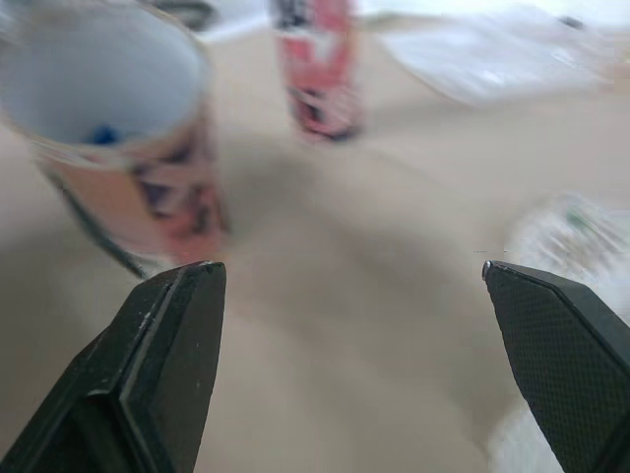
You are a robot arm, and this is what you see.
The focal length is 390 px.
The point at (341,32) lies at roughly 31 centimetres from the camera.
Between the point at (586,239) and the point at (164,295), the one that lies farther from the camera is the point at (586,239).
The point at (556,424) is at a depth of 7 centimetres.
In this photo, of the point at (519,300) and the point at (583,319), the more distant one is the point at (519,300).
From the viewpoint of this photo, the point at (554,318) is 7 centimetres away.
